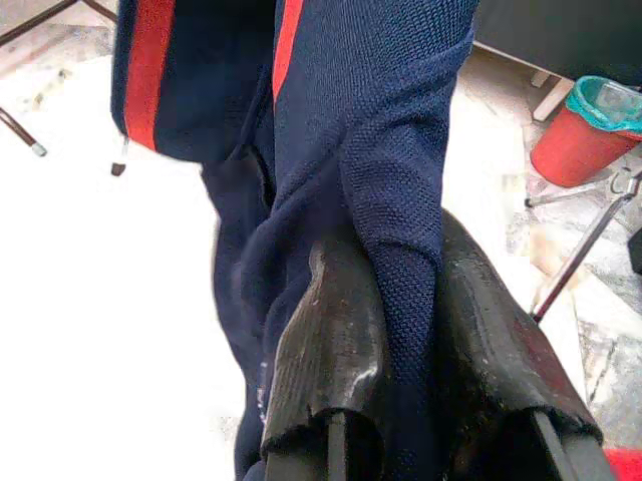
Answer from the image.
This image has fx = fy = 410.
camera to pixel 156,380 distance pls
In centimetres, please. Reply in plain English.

Looking through the camera, pixel 156,380 is about 75 cm away.

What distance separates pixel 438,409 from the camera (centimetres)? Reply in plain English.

Pixel 438,409 lies at roughly 6 cm from the camera.

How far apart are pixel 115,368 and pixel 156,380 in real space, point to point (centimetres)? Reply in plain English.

From pixel 115,368 to pixel 156,380 it is 8 cm.

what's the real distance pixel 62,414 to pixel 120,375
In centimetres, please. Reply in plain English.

As the crow flies, pixel 62,414 to pixel 120,375 is 10 cm.

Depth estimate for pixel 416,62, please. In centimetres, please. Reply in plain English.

From the lens, pixel 416,62 is about 7 cm away.

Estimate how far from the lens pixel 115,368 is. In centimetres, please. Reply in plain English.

The camera's distance to pixel 115,368 comes out to 75 cm.

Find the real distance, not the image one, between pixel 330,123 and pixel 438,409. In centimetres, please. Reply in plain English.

The straight-line distance between pixel 330,123 and pixel 438,409 is 5 cm.

